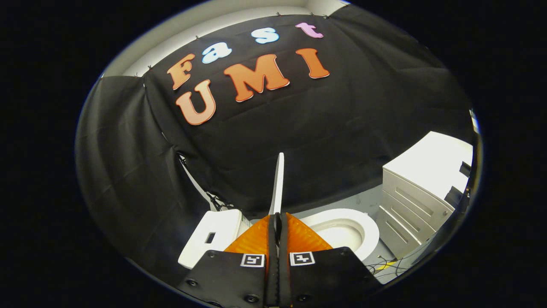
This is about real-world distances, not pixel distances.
(1) Measure the straight-line distance from the spot at (x=363, y=120) to the spot at (x=191, y=180).
Solution: Roughly 1910 mm
(2) How far is the spot at (x=191, y=180) from me, looking through this camera?
Solution: Roughly 1340 mm
(3) Which sits in front relative to the camera, the spot at (x=299, y=171) or the spot at (x=334, y=73)?
Solution: The spot at (x=334, y=73)
(4) Quick sanity check: the spot at (x=342, y=172) more than 2600 mm out from the camera?
Solution: No
(5) distance from camera to the spot at (x=363, y=120)?
Solution: Roughly 1014 mm
(6) For the spot at (x=172, y=203) and the spot at (x=201, y=235), whose distance to the camera is larger?
Solution: The spot at (x=172, y=203)
(7) For the log: distance between the spot at (x=342, y=172) and the spot at (x=172, y=203)?
Solution: Roughly 1667 mm
